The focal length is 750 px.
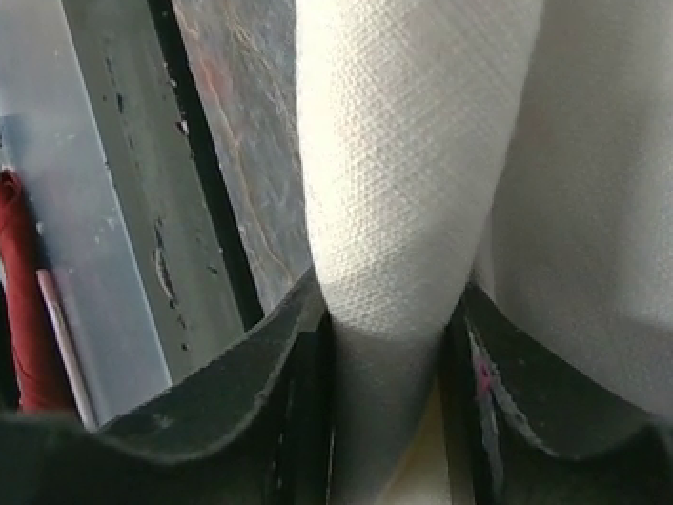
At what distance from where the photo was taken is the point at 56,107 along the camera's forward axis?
1.513 feet

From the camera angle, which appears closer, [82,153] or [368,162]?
[368,162]

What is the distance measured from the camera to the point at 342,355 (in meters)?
0.116

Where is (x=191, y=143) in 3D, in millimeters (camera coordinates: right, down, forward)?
(-54, -41, 281)

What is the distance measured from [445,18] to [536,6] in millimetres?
14

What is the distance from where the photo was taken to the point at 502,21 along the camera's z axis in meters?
0.088

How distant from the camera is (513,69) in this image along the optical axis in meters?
0.093

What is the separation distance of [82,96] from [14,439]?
1.277 feet

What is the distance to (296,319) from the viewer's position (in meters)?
0.115

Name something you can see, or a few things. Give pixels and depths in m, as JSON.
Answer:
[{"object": "cloth", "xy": [651, 6], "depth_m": 0.099}]

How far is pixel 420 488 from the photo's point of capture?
0.448 feet

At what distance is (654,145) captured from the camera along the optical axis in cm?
10.5

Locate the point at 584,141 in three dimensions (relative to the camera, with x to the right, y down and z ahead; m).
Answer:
(0.040, -0.018, 0.117)

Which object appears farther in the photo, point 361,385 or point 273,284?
point 273,284

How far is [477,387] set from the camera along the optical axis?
9.1 centimetres

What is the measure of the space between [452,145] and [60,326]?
608 mm

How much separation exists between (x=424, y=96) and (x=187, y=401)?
45 mm
